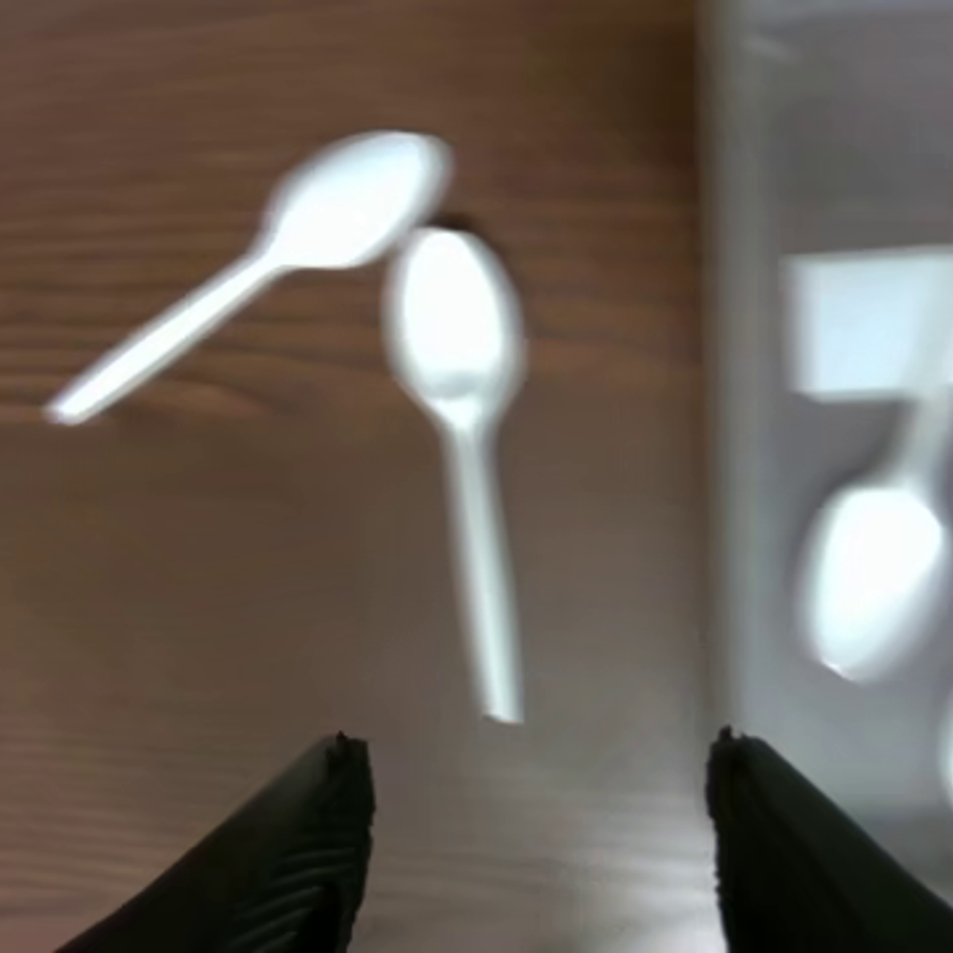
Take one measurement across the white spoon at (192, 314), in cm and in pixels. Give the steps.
Physical span ~ 17.7 cm
Edges: (50, 416), (436, 141)
Span in pixels = sqrt((436 - 50)**2 + (416 - 141)**2) = 474 px
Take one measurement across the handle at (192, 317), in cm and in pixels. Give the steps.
Physical span ~ 10.3 cm
Edges: (56, 420), (269, 259)
Span in pixels = sqrt((269 - 56)**2 + (420 - 259)**2) = 267 px
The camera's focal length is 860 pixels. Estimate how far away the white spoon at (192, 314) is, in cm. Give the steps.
Distance = focal length * physical span / span in pixels = 860 * 17.7 / 474 = 32.1 cm
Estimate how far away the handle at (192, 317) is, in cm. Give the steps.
Distance = focal length * physical span / span in pixels = 860 * 10.3 / 267 = 33.2 cm
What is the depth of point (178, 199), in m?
0.311
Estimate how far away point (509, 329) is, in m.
0.292
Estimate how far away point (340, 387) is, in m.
0.305
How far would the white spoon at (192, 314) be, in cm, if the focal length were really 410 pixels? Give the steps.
Distance = focal length * physical span / span in pixels = 410 * 17.7 / 474 = 15.3 cm
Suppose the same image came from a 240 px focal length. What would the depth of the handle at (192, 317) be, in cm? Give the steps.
Distance = focal length * physical span / span in pixels = 240 * 10.3 / 267 = 9.3 cm
